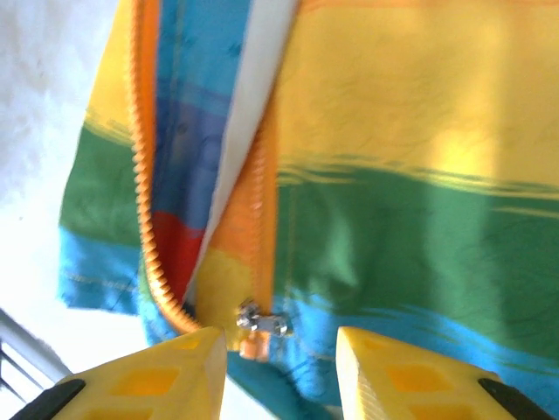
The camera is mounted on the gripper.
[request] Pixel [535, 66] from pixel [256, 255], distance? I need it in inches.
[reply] 4.5 inches
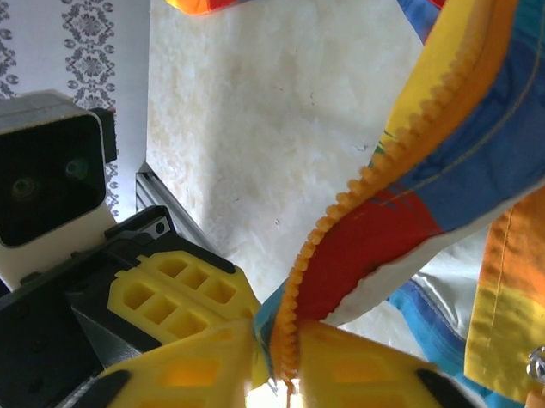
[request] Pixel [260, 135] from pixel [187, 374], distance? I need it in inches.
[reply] 9.4 inches
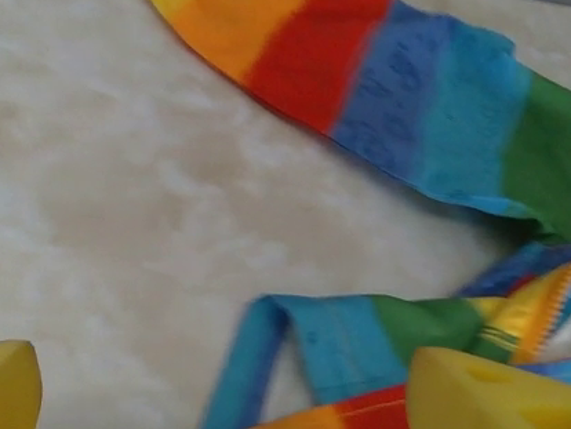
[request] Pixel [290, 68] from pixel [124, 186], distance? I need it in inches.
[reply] 5.3 inches
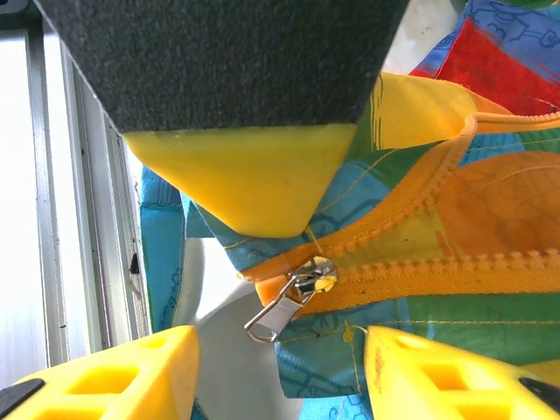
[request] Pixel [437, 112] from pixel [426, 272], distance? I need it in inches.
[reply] 4.0 inches
